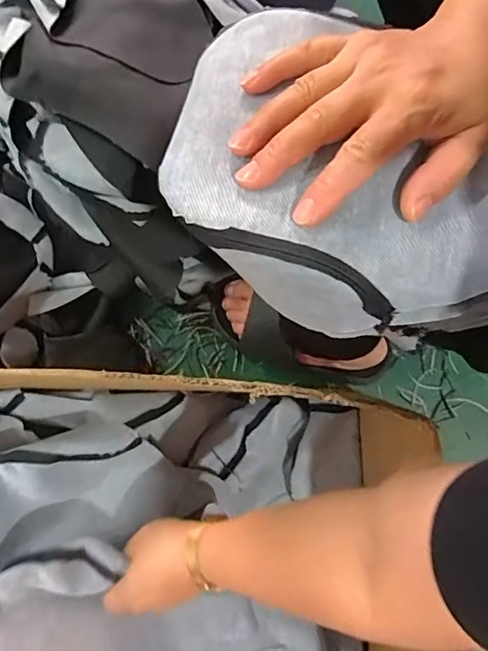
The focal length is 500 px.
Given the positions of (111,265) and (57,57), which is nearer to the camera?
(57,57)

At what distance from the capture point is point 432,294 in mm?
268

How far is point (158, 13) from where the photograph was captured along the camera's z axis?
0.524 m

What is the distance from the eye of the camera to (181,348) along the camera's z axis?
742mm

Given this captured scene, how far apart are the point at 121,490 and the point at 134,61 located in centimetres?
46.0

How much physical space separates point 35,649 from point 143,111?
1.690ft

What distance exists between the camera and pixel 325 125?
250 mm

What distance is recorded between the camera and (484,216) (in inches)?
10.65

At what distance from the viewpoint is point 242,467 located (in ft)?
2.117

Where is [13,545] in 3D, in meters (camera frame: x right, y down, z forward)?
(-0.223, 0.208, 0.525)

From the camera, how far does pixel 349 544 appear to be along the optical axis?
0.338 metres

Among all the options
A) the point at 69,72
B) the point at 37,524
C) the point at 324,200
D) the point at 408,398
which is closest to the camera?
the point at 324,200

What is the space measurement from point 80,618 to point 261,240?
449mm

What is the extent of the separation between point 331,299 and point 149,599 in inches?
13.69

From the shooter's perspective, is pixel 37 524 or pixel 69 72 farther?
pixel 37 524

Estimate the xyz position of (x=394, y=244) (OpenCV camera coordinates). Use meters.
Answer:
(0.082, -0.046, 0.268)

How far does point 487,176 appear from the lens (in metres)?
0.277

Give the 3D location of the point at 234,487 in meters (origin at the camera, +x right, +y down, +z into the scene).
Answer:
(-0.010, 0.192, 0.646)

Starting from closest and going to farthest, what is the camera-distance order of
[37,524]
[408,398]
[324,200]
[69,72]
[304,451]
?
[324,200] < [69,72] < [37,524] < [304,451] < [408,398]

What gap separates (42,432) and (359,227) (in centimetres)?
44.8

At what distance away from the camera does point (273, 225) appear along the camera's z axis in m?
0.260

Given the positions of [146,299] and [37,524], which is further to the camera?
[146,299]

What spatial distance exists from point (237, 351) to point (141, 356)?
0.463 ft
